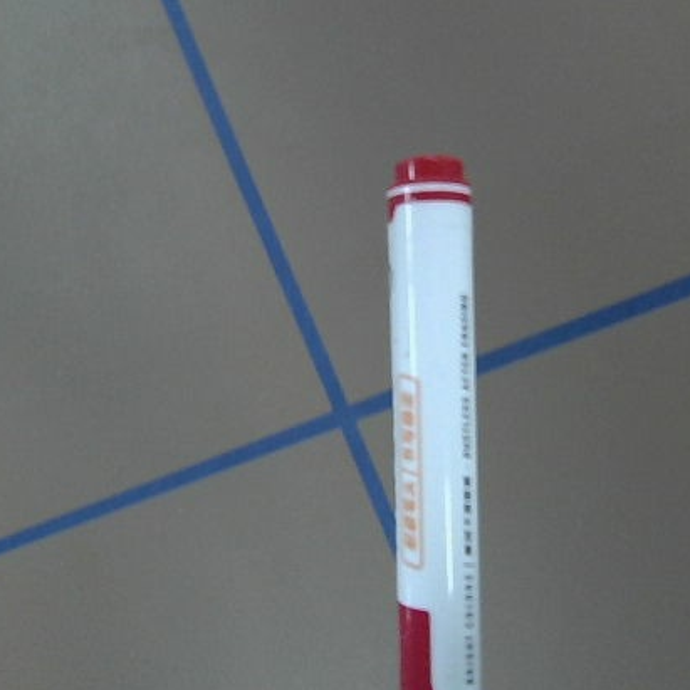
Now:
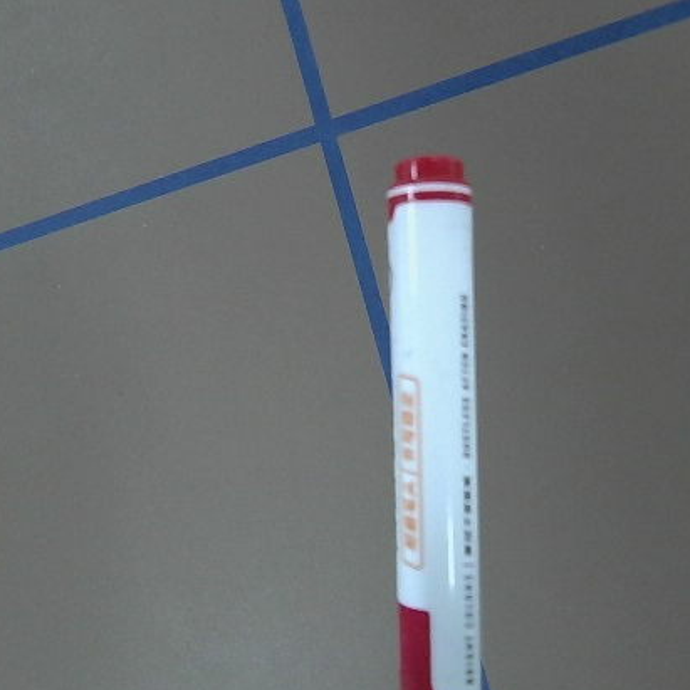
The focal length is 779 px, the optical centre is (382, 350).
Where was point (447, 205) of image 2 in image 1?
moved
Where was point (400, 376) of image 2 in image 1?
moved
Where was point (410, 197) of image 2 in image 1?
moved
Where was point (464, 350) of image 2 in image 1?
moved
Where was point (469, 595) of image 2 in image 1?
moved
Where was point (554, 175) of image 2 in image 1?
[621, 357]
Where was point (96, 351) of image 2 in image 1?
[161, 549]
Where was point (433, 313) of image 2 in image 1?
moved
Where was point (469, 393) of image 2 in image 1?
moved
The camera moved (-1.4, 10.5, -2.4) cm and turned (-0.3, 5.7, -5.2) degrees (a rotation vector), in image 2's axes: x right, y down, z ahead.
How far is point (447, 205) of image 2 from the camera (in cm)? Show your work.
In image 1: it moved, so can't triangulate
Estimated depth ~ 12.8 cm
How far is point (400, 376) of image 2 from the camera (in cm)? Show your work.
In image 1: it moved, so can't triangulate
Estimated depth ~ 13.2 cm
